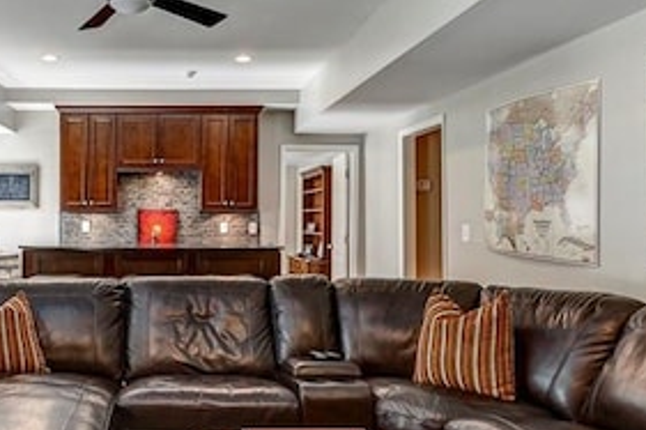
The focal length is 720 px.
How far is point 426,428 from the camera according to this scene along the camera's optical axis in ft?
10.1

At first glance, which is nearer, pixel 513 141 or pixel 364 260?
pixel 513 141

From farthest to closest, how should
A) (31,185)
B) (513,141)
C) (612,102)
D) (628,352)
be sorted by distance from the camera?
(31,185) > (513,141) > (612,102) > (628,352)

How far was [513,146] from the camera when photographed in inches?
194

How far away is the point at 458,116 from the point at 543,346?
2693 millimetres

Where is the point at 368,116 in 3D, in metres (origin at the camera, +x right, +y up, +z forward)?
(0.37, 0.89, 6.88)

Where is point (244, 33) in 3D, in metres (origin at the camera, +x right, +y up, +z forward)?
(-0.60, 1.34, 5.39)

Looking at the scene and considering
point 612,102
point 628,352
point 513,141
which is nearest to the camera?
point 628,352

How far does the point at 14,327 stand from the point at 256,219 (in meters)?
4.55

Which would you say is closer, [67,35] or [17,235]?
[67,35]

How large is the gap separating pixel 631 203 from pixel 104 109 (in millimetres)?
5053

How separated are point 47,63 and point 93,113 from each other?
47.7 inches

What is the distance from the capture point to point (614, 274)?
3.99 meters

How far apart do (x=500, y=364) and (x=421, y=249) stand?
357 cm

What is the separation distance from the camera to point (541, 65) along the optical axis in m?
4.65

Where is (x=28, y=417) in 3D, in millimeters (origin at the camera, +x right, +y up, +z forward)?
(-1079, -748, 2480)

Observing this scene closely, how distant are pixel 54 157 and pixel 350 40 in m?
3.67

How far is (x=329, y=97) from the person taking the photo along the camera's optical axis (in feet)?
20.7

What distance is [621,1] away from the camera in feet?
11.8

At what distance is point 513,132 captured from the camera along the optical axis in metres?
4.92

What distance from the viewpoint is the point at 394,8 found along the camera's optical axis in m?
4.62

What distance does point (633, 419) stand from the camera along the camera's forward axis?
2810mm

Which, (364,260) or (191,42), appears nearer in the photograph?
(191,42)
